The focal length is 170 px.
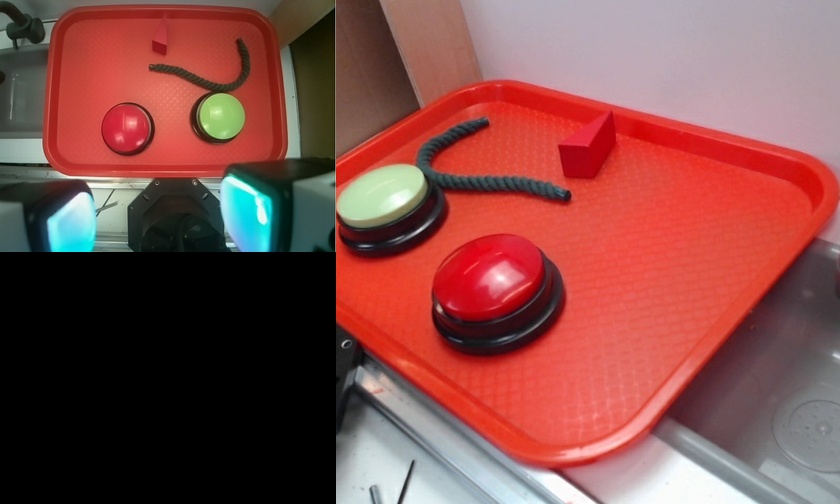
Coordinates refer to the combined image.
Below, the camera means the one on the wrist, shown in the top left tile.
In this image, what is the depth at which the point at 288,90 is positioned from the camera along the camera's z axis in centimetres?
31.1

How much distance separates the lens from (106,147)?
0.946 feet

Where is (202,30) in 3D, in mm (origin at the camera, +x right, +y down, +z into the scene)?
(79, -178, 308)

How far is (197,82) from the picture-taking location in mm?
291

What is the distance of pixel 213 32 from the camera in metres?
0.307

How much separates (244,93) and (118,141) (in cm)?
22.9

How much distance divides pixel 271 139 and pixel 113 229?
12.15 inches

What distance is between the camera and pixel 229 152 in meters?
0.288

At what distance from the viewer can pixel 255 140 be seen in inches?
11.41

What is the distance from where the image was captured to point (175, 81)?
29.8cm

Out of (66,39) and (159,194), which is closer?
(159,194)

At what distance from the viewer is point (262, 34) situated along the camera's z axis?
12.15 inches

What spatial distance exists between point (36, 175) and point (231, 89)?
372 mm

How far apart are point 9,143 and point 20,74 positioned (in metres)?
0.131

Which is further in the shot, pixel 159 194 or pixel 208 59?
pixel 208 59

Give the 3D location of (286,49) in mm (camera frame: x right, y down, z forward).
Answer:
(251, -156, 319)

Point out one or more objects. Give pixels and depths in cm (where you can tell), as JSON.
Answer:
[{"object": "dark green rope", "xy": [211, 85]}, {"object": "red tray", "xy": [79, 57], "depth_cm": 30.3}, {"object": "glossy red dome button", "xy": [127, 128], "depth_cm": 26.0}, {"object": "pale green button", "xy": [219, 116], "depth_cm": 26.1}, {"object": "small matte red wedge block", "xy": [160, 39], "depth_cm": 28.1}]
